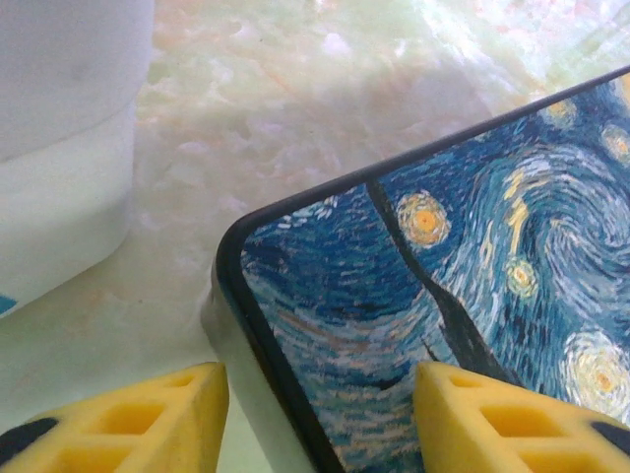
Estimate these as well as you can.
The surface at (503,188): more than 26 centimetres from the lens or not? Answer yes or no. No
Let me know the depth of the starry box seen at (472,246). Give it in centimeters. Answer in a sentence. The depth is 11.5 centimetres.
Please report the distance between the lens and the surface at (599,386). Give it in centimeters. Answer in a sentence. I'd estimate 11.4 centimetres.
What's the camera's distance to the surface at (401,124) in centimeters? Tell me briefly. Roughly 23.9 centimetres from the viewpoint.
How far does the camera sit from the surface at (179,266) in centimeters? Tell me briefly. Close to 16.6 centimetres.
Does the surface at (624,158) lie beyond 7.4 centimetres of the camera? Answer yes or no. Yes
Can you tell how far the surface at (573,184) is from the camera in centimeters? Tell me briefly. Approximately 14.0 centimetres.
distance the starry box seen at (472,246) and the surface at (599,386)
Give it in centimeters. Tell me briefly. About 5.6 centimetres apart.
